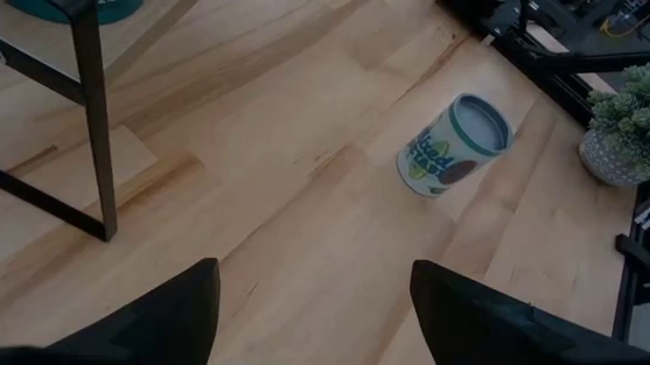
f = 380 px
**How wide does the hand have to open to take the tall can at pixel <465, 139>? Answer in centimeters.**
6 cm

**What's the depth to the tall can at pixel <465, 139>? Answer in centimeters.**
32 cm

